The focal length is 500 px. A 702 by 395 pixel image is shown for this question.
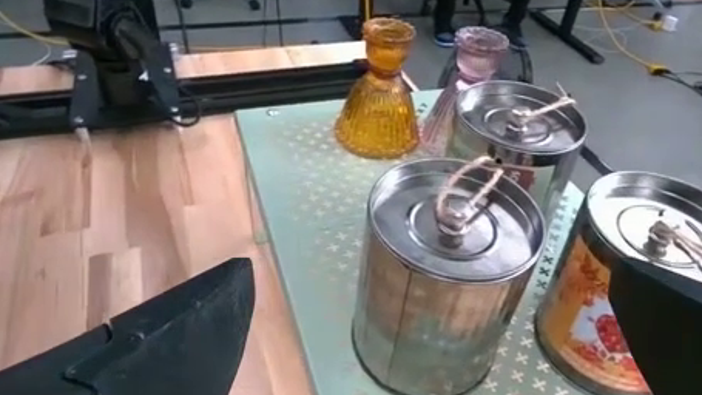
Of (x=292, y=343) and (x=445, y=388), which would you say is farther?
(x=292, y=343)

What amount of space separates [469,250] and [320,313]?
0.106 m

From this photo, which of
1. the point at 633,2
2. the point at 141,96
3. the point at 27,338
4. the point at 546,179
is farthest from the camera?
the point at 633,2

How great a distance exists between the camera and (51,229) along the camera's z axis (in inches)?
20.37

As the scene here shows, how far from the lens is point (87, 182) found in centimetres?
57.1

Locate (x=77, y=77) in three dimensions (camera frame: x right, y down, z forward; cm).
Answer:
(-35.7, -15.8, 68.6)

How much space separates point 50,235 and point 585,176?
1999 mm

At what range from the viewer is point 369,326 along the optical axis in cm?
23.0

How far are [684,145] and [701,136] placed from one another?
0.549 feet

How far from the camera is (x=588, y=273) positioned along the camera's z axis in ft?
0.707

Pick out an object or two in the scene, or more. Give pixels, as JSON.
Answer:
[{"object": "amber glass holder", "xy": [384, 88]}]

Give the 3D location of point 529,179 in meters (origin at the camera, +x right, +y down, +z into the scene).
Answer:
(0.095, -0.009, 0.255)

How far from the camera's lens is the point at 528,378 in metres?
0.247

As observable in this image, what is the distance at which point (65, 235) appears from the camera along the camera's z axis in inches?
20.13

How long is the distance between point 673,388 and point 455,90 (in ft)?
1.030

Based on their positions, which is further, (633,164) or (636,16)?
(636,16)

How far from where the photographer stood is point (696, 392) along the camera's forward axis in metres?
0.077

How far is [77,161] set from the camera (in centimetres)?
59.8
